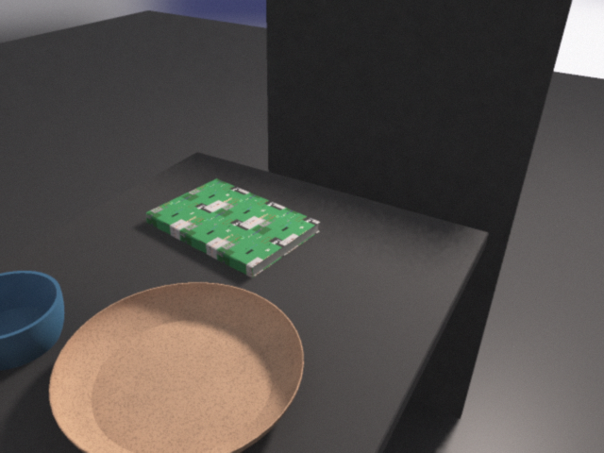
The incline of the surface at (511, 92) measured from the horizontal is 90°.
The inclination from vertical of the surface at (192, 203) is 90°.
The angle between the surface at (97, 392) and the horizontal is 0°.
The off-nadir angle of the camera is 58°.
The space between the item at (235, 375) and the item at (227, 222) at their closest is 73 millimeters.
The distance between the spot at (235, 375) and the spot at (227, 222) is 318 millimeters.
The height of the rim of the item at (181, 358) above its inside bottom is 34 millimeters.
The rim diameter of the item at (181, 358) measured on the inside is 272 millimeters.
